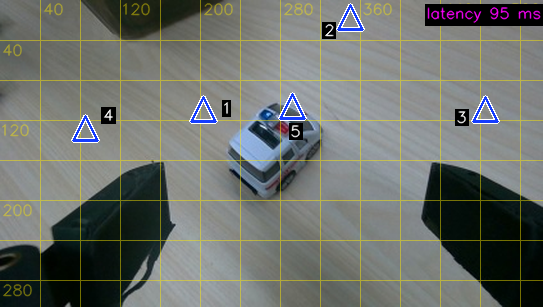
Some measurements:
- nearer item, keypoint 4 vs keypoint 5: Keypoint 5
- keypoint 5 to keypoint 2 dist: 115mm
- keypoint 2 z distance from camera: 240mm
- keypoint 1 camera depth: 219mm
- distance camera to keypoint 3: 192mm
